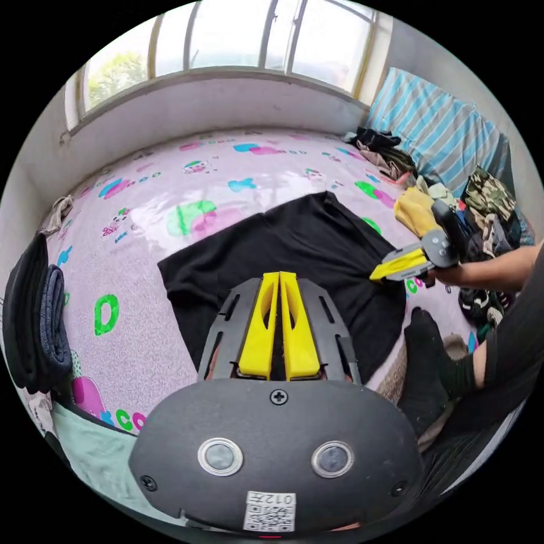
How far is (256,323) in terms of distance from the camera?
80mm

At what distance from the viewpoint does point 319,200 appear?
0.39 metres

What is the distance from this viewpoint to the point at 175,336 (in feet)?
0.68

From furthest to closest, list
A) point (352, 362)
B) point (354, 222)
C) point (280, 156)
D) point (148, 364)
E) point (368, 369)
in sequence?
point (280, 156), point (354, 222), point (368, 369), point (148, 364), point (352, 362)

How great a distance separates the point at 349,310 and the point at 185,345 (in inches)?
10.70

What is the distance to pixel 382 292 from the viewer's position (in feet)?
0.91

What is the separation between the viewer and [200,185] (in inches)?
15.83

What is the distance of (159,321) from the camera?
0.698ft

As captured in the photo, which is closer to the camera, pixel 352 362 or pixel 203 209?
pixel 352 362

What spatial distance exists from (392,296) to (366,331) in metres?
0.11

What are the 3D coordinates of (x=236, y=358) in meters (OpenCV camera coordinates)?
(-0.016, 0.037, 0.063)

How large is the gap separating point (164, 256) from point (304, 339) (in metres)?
0.31

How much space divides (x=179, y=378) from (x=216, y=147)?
33.98 inches

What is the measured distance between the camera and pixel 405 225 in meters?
0.44

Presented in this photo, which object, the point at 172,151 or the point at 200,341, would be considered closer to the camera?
the point at 200,341

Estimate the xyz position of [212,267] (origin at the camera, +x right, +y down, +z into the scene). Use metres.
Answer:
(-0.105, -0.013, 0.264)

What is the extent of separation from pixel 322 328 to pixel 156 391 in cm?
25.7

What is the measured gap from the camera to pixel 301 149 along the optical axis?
0.65 meters

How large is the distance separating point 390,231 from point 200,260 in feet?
1.72

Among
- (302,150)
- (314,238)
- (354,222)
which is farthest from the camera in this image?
(302,150)

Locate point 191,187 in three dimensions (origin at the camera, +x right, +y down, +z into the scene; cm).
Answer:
(-24.0, -26.0, 39.4)

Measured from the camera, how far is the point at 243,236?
305 millimetres

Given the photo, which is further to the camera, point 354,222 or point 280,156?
point 280,156
